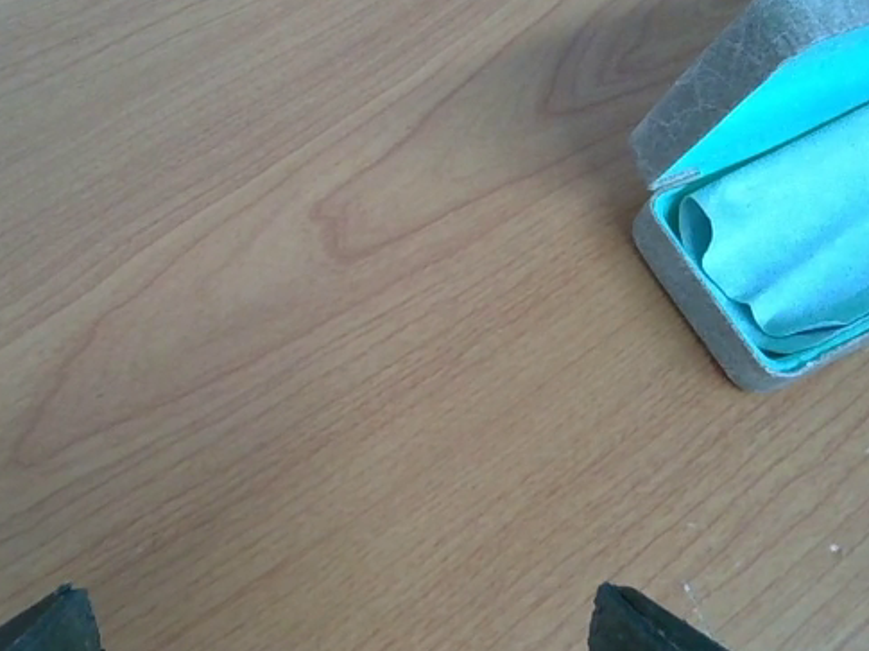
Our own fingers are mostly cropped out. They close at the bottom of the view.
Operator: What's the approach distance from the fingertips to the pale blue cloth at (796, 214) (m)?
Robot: I'd say 0.146 m.
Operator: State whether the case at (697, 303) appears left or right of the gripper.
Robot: Right, I think.
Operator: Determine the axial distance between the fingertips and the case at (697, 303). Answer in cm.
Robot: That'd be 11.9 cm.
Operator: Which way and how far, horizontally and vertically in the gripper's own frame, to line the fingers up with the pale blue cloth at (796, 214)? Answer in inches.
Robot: Aligning the claw with the pale blue cloth at (796, 214) in the end effector's frame takes 5.5 in right and 1.1 in up.
